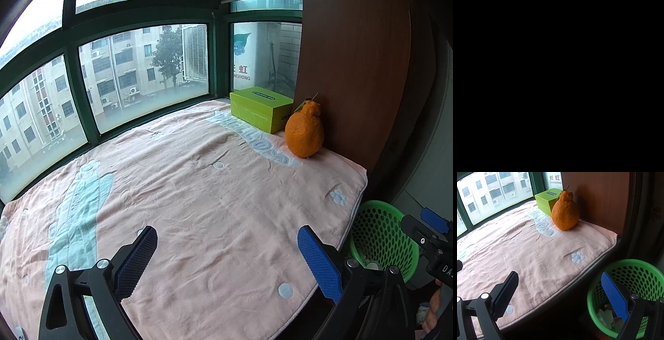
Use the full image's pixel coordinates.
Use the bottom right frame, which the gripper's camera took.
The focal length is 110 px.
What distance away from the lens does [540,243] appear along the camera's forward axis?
0.391 metres

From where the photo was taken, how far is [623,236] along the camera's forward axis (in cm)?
33.2

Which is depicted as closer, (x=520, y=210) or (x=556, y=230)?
(x=556, y=230)

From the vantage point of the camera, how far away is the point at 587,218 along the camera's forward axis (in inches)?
16.48

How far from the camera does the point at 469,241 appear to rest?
0.518 m

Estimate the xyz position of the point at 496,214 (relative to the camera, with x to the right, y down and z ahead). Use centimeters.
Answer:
(-48.4, -29.9, 70.1)

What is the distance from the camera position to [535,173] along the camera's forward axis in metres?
0.665

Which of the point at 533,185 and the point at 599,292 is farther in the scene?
the point at 533,185

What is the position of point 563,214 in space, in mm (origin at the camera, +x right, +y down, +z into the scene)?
(12, -142, 365)

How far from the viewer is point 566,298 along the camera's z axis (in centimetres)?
28.0

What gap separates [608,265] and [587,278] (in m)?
0.105

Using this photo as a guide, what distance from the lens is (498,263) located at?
35.4 cm

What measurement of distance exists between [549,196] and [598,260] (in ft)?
1.313

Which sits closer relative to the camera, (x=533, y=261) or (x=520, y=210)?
(x=533, y=261)

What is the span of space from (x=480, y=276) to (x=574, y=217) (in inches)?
15.97

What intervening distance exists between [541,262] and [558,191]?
0.417 metres

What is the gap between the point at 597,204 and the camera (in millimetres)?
339
